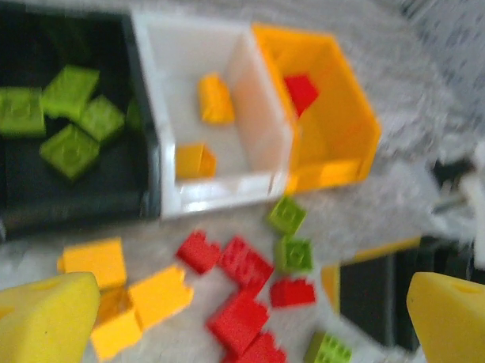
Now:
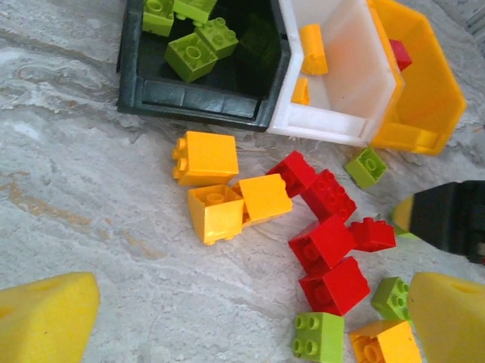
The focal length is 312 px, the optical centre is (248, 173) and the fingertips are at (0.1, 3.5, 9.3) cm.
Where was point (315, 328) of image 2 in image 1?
out of view
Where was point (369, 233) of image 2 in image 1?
[285, 298]
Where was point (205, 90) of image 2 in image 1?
[78, 198]
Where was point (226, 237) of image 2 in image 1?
[128, 346]
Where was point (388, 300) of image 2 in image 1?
[315, 361]
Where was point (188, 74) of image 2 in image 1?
[68, 179]
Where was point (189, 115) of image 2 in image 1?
[70, 226]
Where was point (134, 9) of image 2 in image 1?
out of view
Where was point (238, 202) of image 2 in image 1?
[130, 312]
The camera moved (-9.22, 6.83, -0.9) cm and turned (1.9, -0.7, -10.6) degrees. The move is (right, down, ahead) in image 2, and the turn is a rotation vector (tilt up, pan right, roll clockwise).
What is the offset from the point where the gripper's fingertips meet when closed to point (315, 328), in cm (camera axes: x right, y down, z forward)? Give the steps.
In image 1: out of view, so can't triangulate
Depth by eye ≈ 21.9 cm
Right of the camera = (x − centre x) × depth ÷ focal length = (315 − 248) × 21.9 ÷ 312 = 4.7 cm
Down from the camera = (y − centre y) × depth ÷ focal length = (328 − 173) × 21.9 ÷ 312 = 10.9 cm
Offset = (right, down, depth) − fingertips = (4.7, 10.9, 21.9) − (0.1, 3.5, 9.3) = (4.6, 7.4, 12.6) cm
Would closing now pinch that exact spot? no
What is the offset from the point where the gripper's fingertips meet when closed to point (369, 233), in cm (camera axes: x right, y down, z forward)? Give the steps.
In image 1: (285, 298)
Lens distortion: small
Without the rotation = (285, 298) rotated by (-1.9, 0.7, 10.6) degrees = (264, 315)
Shift in x = 264 − 369 = -105 px
Pixels from centre = 264 − 248 = 16 px
Depth = (focal length × move right − pixels from centre × move ahead) ÷ shift = (312 × (-9.22) − 16 × (-0.9)) ÷ (-105) = (-2876.64 − (-14.4)) ÷ (-105) = -2862.24 ÷ (-105) = 27.3 cm
Right of the camera = (x − centre x) × depth ÷ focal length = (369 − 248) × 27.3 ÷ 312 = 10.6 cm
Down from the camera = (y − centre y) × depth ÷ focal length = (233 − 173) × 27.3 ÷ 312 = 5.2 cm
Offset = (right, down, depth) − fingertips = (10.6, 5.2, 27.3) − (0.1, 3.5, 9.3) = (10.5, 1.7, 18.0) cm
Would closing now pinch that exact spot? no
